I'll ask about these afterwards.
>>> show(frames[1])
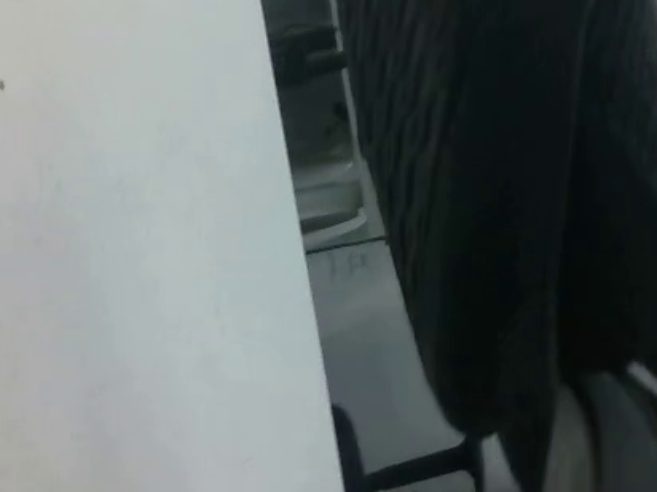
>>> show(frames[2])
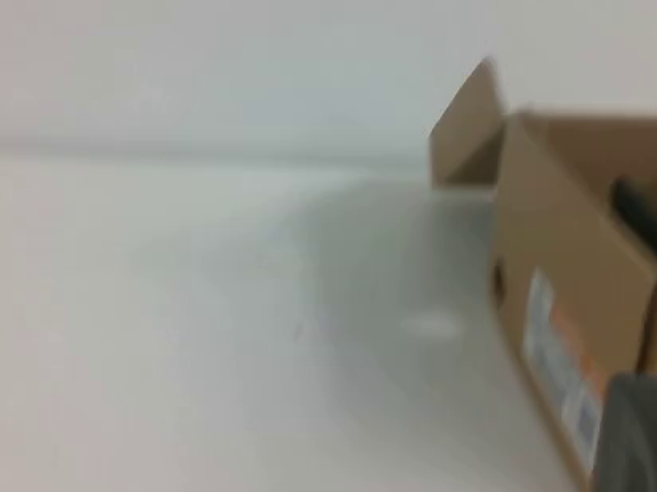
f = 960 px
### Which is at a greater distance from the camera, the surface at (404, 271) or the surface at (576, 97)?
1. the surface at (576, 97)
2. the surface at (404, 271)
1.

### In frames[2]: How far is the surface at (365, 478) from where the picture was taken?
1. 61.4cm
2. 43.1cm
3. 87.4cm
2.

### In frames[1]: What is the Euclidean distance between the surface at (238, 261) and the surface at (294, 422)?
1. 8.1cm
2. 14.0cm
2.

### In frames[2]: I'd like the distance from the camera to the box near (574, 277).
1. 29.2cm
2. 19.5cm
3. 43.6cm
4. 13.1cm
3.

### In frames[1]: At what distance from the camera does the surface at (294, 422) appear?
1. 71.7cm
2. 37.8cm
1.

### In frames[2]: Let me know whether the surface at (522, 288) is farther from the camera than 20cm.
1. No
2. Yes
2.

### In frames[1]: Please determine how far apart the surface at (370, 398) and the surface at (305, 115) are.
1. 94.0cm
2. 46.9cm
1.

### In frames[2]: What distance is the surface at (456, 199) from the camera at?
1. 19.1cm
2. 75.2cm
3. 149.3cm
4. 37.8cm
2.

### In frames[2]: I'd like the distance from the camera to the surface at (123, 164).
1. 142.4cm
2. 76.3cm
2.

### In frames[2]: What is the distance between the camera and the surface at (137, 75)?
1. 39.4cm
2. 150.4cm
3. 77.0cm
3.

